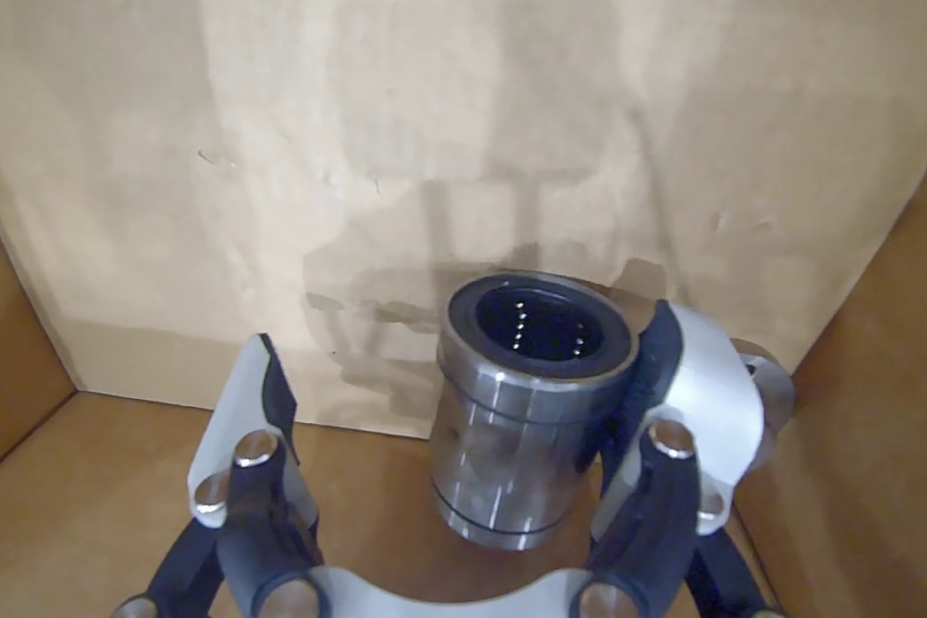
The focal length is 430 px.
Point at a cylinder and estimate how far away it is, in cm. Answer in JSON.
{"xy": [510, 332], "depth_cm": 11.3}
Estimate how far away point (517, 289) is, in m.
0.112
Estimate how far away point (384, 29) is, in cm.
9.6
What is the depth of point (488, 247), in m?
0.126
